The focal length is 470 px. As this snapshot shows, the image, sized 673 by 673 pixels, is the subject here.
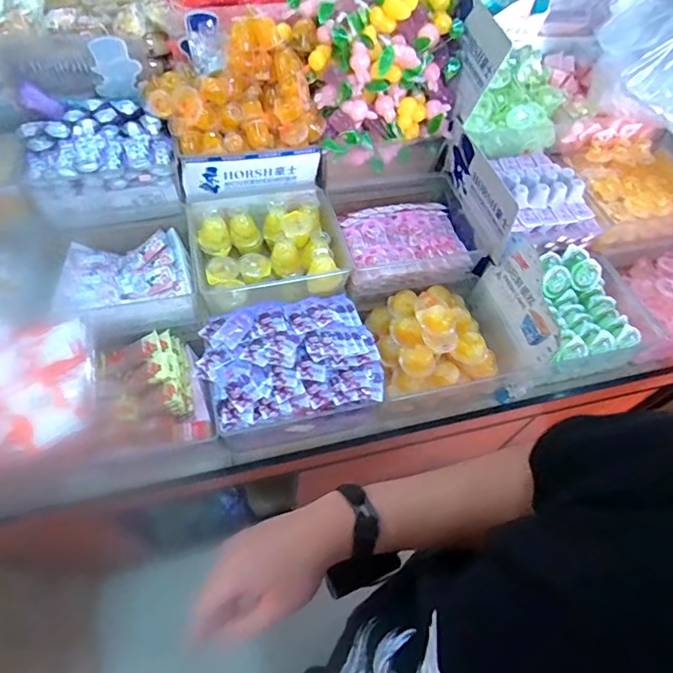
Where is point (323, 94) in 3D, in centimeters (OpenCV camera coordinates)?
(-2.8, -51.2, 97.5)

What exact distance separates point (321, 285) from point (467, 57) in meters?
0.558

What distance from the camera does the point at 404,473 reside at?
3.649 feet

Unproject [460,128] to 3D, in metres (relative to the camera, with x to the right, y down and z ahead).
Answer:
(0.262, -0.443, 0.994)

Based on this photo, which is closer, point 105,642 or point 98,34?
point 98,34

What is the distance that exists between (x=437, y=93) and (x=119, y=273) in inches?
30.84

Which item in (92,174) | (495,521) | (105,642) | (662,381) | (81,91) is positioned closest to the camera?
(495,521)

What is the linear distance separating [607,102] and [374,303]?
0.708m

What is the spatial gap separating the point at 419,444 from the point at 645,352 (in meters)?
0.524

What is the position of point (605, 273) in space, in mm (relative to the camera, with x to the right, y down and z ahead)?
(603, -142, 1087)

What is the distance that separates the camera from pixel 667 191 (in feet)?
3.646

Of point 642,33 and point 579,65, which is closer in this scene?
point 642,33

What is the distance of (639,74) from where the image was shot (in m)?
1.018

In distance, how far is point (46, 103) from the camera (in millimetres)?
939

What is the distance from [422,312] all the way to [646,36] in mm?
773

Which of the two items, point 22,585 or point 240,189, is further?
point 22,585

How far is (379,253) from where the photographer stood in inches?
39.46

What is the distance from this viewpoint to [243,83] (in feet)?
3.165

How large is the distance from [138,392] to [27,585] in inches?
31.27

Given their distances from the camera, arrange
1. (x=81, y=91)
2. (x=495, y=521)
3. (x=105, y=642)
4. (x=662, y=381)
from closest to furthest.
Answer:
(x=495, y=521), (x=81, y=91), (x=662, y=381), (x=105, y=642)

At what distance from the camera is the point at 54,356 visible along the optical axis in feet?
2.410

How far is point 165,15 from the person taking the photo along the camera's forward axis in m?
0.920

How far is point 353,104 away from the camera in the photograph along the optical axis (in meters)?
0.965
